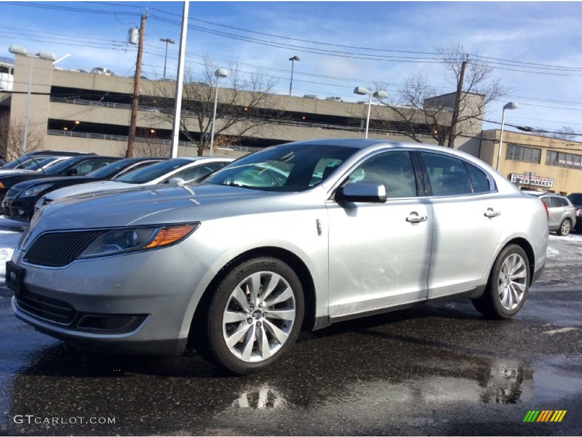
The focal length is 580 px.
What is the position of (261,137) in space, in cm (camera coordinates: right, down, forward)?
(-255, -700, 5038)

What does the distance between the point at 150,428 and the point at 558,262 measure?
10.5 metres

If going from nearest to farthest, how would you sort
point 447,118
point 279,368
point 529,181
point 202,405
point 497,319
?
point 202,405 < point 279,368 < point 497,319 < point 447,118 < point 529,181

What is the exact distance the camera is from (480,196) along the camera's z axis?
5555 mm

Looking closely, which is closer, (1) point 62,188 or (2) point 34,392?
(2) point 34,392

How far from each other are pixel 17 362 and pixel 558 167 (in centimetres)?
6379

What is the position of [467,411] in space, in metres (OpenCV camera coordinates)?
(1.07, 1.17, 3.52)

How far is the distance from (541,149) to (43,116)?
48.5 metres

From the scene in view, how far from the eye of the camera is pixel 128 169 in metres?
10.2

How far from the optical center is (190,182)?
16.7 ft

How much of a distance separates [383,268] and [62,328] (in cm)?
235

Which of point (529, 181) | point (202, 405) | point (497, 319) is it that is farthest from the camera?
point (529, 181)

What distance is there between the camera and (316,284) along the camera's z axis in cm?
410

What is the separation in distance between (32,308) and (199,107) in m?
39.7

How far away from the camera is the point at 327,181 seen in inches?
174

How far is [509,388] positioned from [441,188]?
1917 mm

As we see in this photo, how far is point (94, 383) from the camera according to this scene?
3.57 meters

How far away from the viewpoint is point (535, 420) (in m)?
3.45

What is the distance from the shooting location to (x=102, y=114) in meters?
52.7

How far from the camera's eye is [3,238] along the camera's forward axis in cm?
926

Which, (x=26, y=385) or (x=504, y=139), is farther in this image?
(x=504, y=139)

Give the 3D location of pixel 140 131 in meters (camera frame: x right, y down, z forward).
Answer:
(-12.76, -7.40, 49.09)

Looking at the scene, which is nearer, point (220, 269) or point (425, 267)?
point (220, 269)
